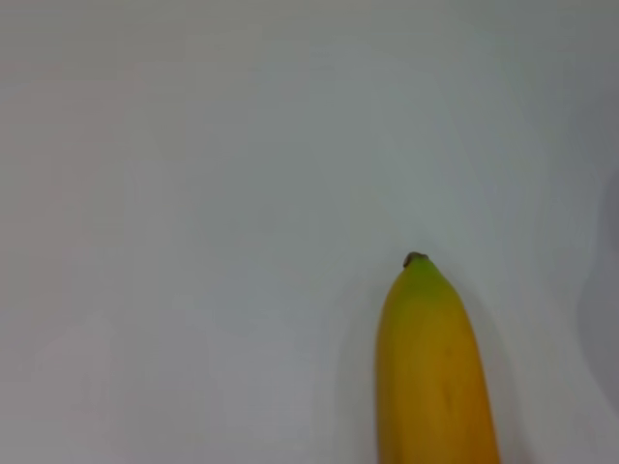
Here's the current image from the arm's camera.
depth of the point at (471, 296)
about 0.236 m

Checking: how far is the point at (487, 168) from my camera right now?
about 0.263 m

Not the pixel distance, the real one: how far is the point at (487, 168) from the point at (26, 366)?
about 0.211 m

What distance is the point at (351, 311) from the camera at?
about 0.237 m

